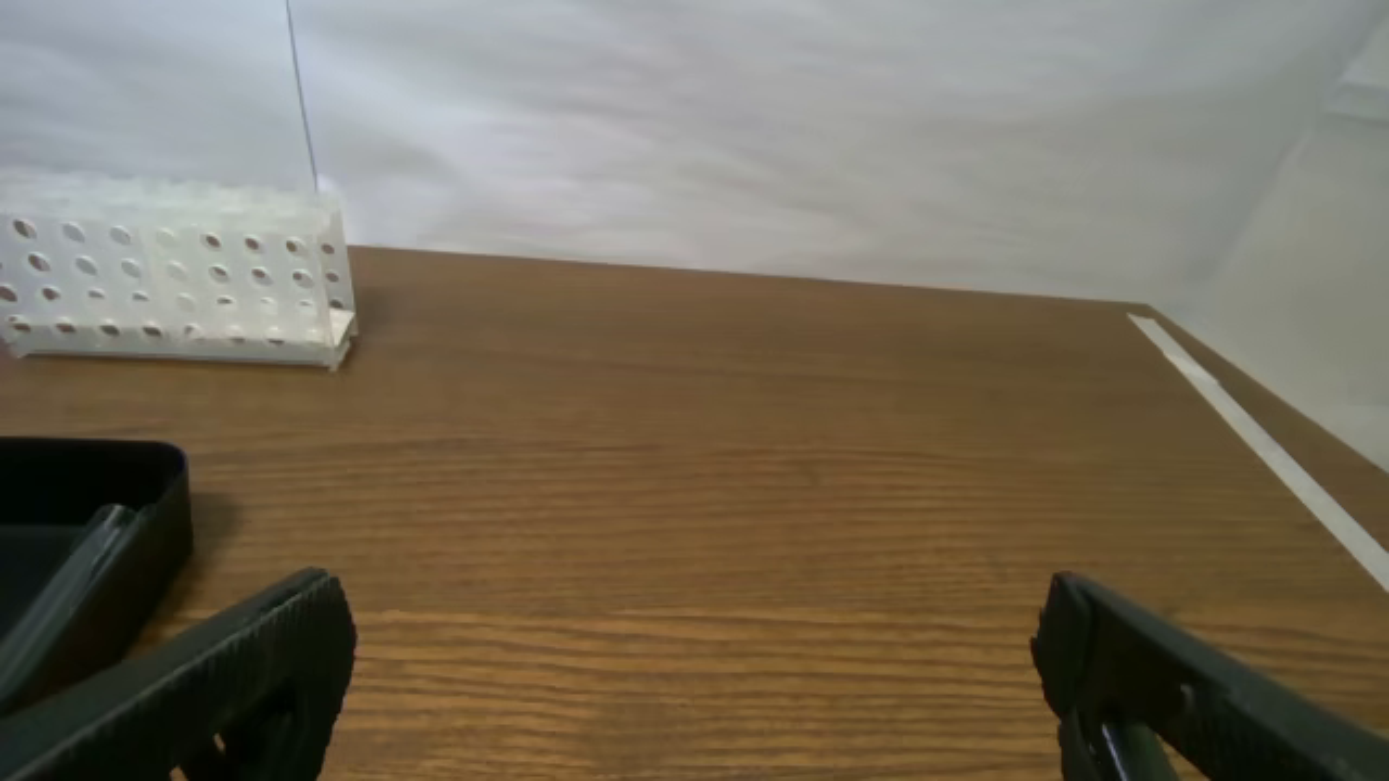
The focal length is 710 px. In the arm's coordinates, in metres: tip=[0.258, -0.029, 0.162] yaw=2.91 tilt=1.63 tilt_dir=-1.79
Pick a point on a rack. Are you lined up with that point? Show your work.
Rack: at (176, 274)
Going straight down, the gripper lands: below the image
Error right in the image ≈ -0.304 m
Error up in the image ≈ 0.286 m
Image right, in the arm's axes = (cos(yaw), sin(yaw)) = (cos(2.91), sin(2.91)) = (-0.973, 0.230)
Image up, in the arm's axes = (-sin(yaw), cos(yaw)) = (-0.230, -0.973)
Move = error right × image right + error up × image up = -0.304 × (-0.973, 0.230) + 0.286 × (-0.230, -0.973) = (0.230, -0.348) m
New position = tip + move = (0.258, -0.029) + (0.230, -0.348) = (0.488, -0.377) m
Distance to move = √(0.230² + (-0.348)²) = 0.417 m
Lined up (within 0.02 m)? 0.417 ≥ 0.02, so no
